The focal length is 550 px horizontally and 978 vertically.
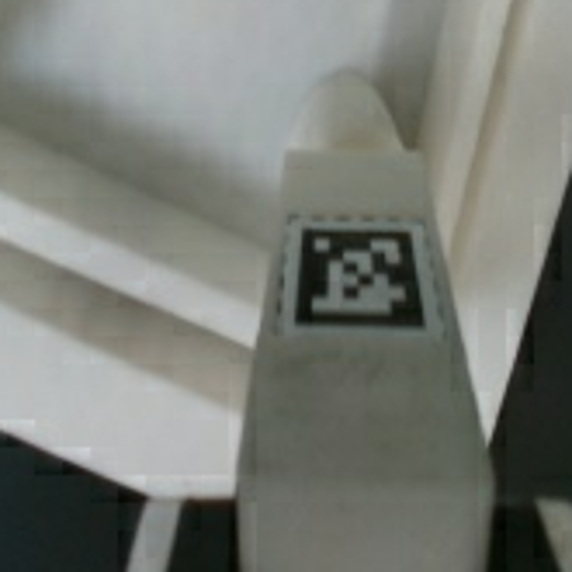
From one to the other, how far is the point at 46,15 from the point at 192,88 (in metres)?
0.04

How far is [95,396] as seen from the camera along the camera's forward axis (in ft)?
0.47

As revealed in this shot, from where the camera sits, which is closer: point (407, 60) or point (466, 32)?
point (466, 32)

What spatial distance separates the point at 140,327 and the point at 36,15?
0.176 ft

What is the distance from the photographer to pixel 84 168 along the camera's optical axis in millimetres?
155

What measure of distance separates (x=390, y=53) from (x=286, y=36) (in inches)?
1.15

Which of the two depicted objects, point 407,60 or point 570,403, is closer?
point 407,60

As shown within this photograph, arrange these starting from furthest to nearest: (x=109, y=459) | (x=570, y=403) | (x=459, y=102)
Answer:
(x=570, y=403), (x=109, y=459), (x=459, y=102)

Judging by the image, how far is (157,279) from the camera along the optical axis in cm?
14.1

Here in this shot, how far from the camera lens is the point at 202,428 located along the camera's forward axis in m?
0.15

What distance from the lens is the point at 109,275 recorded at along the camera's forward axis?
13.9 cm

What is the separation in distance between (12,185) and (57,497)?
6.8cm

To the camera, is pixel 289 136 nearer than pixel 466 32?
No

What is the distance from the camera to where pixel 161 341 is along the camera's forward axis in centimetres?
14.6

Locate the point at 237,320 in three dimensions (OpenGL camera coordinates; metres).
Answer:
(-0.013, -0.005, -0.145)

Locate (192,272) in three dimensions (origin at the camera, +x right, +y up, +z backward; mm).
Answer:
(-24, 2, -145)

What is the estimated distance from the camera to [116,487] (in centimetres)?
18.3

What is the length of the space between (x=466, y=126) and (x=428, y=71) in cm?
2.6

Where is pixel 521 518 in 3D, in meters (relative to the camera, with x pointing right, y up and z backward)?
(0.035, -0.019, -0.080)

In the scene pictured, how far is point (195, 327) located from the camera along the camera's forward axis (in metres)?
0.15

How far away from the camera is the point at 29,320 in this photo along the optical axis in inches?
5.54

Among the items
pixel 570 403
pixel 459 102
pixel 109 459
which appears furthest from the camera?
pixel 570 403

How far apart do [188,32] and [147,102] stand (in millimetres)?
16
